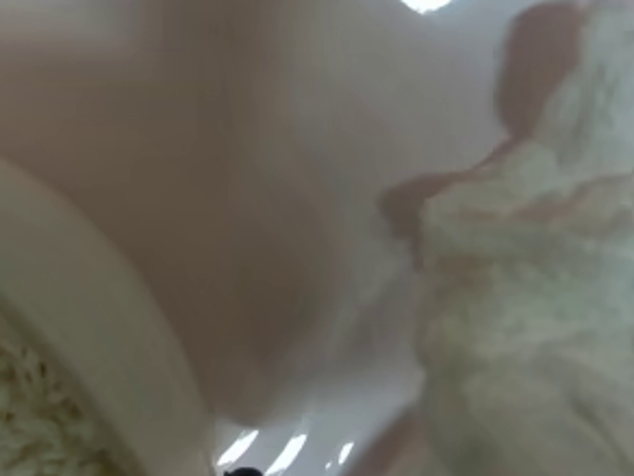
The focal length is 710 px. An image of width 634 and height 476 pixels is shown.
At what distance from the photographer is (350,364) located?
106 mm

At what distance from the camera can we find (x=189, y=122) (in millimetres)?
96

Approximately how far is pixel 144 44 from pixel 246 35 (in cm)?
1.4

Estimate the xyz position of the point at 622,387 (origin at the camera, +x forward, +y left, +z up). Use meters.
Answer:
(0.090, -0.036, -0.018)

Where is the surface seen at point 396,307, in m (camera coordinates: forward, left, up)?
(0.103, -0.011, -0.010)

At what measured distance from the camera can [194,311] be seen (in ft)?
0.34

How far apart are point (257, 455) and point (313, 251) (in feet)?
0.11

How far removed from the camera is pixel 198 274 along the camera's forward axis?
10.2 centimetres

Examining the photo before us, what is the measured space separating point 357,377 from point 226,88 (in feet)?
0.15

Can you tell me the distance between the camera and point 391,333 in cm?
10.4

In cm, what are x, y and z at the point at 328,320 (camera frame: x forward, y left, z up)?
(10.5, -0.1, -1.2)

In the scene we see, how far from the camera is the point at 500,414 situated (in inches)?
3.58

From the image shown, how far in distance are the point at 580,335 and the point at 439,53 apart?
0.130 ft

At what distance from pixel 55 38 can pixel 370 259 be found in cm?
5.3

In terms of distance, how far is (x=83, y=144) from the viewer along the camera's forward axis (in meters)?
0.10

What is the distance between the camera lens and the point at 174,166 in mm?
98

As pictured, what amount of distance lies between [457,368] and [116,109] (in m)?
0.06

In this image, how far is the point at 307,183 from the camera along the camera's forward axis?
0.10 metres
